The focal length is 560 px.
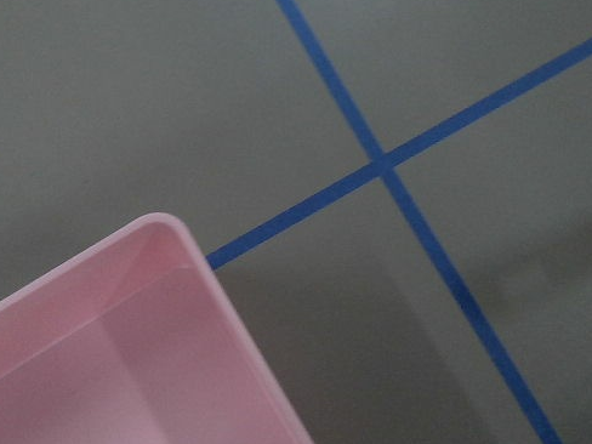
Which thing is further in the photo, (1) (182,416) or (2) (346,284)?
(2) (346,284)

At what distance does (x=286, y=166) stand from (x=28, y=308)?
169mm

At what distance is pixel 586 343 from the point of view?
1.125 ft

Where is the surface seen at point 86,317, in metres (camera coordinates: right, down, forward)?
(-0.118, 0.054, 0.315)

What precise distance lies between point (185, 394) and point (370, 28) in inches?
10.08

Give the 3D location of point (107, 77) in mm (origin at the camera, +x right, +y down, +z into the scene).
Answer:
(-119, -92, 352)

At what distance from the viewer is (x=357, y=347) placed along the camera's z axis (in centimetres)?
33.4

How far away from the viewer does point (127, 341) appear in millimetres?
324

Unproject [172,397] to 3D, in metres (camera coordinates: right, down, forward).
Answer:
(-0.070, 0.100, 0.320)

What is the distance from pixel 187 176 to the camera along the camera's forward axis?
345mm

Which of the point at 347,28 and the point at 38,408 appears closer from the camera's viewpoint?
the point at 38,408

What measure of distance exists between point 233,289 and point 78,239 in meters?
0.10

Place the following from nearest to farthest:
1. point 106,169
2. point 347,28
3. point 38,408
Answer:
point 38,408, point 106,169, point 347,28

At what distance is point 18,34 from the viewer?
0.35 m

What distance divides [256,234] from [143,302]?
0.08 m

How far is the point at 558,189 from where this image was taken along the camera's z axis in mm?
359

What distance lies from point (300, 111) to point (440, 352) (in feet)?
0.56

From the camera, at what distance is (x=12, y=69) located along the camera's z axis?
0.35 meters

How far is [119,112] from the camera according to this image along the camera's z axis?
13.74 inches

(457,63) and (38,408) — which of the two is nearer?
(38,408)

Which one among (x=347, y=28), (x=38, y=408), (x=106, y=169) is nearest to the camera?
(x=38, y=408)

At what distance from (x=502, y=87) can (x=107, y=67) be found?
25.3cm

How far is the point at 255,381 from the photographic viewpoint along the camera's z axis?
32.4 centimetres
